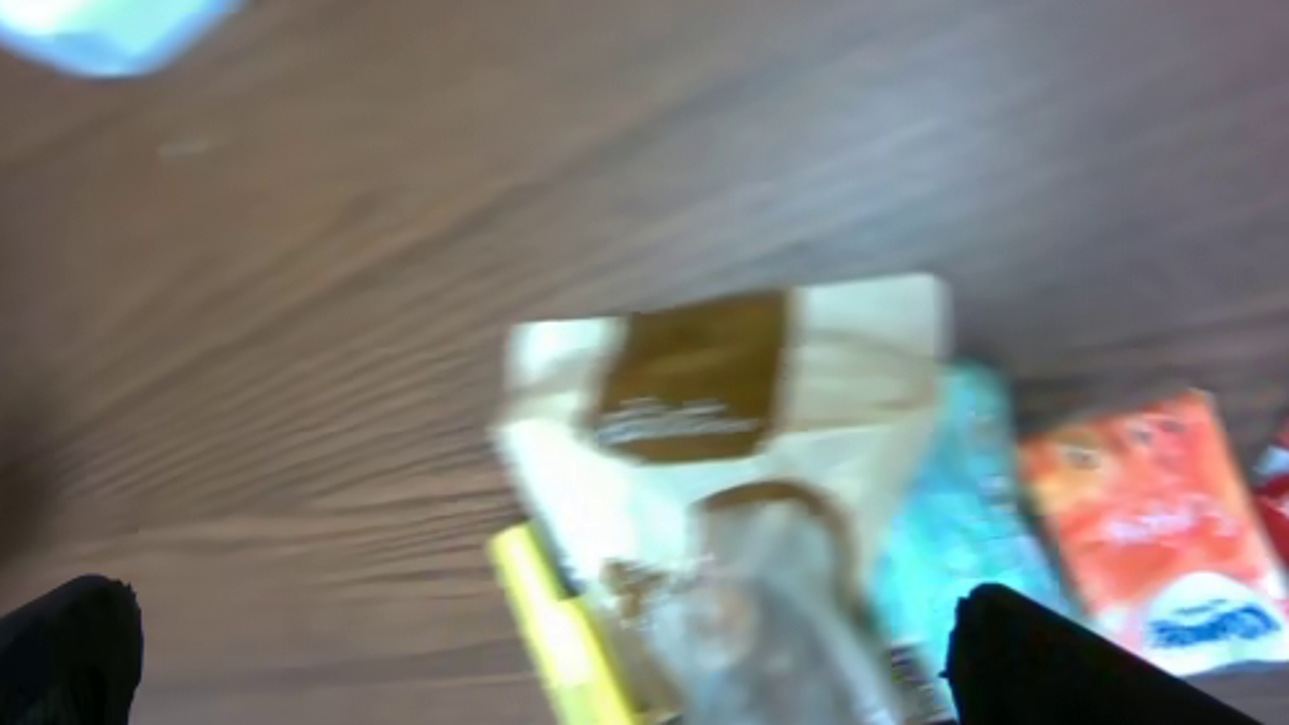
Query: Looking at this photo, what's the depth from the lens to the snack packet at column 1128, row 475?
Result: ~23.7cm
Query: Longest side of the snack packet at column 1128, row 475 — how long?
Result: ~7.3cm
